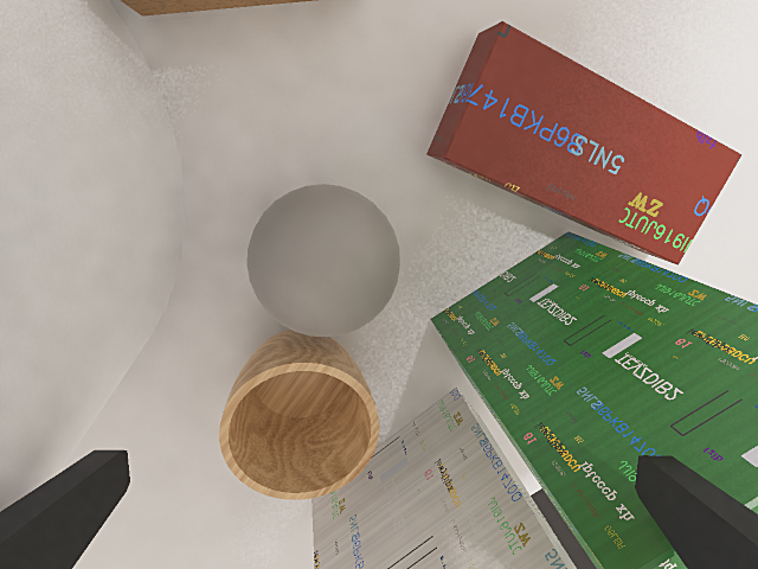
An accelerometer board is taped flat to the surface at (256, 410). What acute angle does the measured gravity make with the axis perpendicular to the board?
78°

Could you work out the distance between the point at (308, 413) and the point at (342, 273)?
0.100 m

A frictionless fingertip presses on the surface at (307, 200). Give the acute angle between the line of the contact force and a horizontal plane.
25°

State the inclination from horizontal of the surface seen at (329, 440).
82°

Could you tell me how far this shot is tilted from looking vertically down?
20°

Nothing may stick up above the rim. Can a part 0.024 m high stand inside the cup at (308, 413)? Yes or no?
yes

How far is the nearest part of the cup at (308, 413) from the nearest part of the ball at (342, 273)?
0.006 m

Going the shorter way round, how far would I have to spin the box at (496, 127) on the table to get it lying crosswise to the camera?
23°

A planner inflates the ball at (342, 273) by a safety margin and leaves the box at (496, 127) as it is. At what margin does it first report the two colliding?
0.030 m

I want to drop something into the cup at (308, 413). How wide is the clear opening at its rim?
0.053 m

